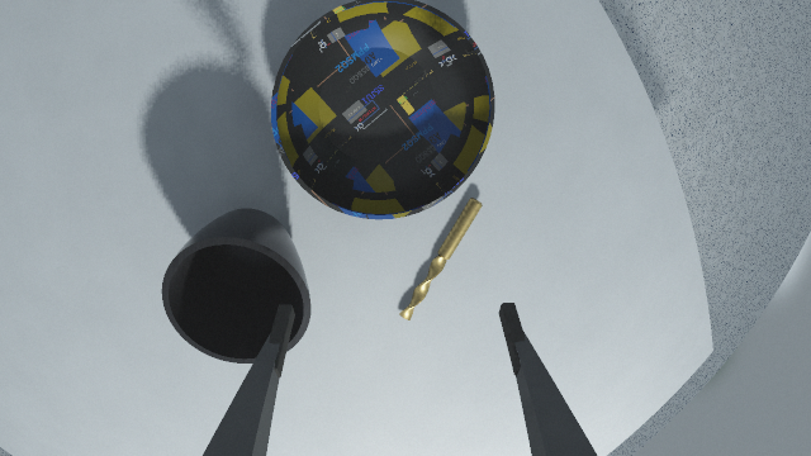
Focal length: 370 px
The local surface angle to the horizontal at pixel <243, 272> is 0°.
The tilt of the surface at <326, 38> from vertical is 37°.
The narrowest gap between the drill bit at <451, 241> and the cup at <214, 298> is 86 millimetres.
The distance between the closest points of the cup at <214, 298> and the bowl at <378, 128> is 27 millimetres.
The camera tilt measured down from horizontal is 61°.
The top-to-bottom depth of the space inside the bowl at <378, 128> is 32 millimetres.
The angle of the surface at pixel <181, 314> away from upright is 5°.
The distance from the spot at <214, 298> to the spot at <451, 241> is 162 millimetres.
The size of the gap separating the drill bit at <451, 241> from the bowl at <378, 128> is 37 millimetres.
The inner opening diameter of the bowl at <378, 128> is 113 millimetres.
